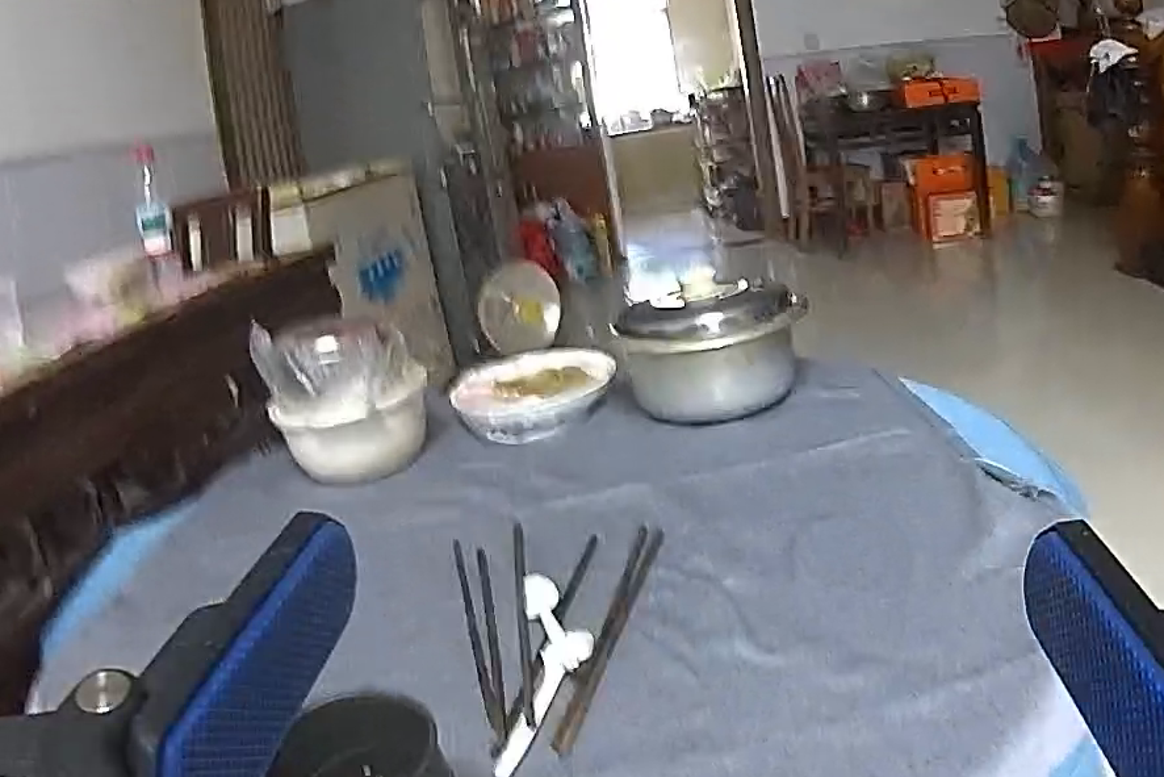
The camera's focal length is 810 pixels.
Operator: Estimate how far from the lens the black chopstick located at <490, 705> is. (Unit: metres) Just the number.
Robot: 0.435
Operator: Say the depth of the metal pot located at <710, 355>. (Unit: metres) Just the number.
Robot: 0.790
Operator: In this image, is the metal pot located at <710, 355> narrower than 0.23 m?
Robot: yes
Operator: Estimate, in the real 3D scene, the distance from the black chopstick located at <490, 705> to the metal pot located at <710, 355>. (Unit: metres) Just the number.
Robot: 0.425
